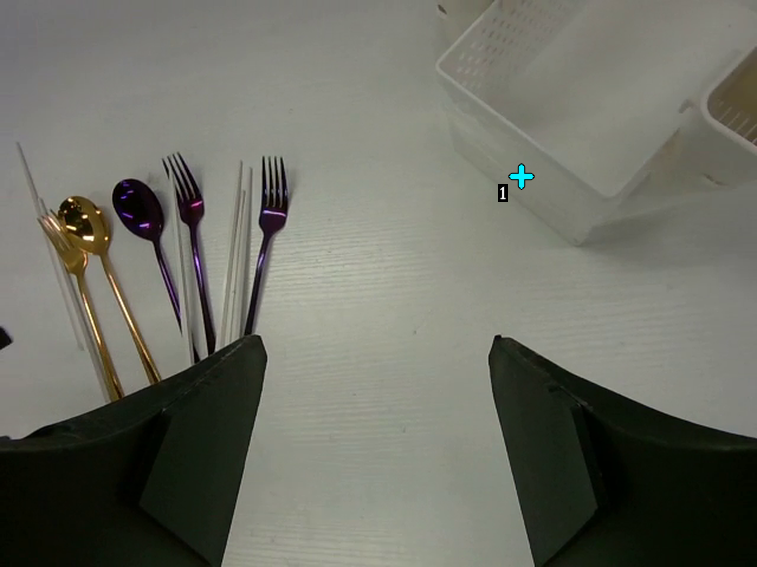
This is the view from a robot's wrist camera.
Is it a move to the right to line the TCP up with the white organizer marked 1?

Yep.

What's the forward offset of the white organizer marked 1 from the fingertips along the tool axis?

About 15.4 centimeters.

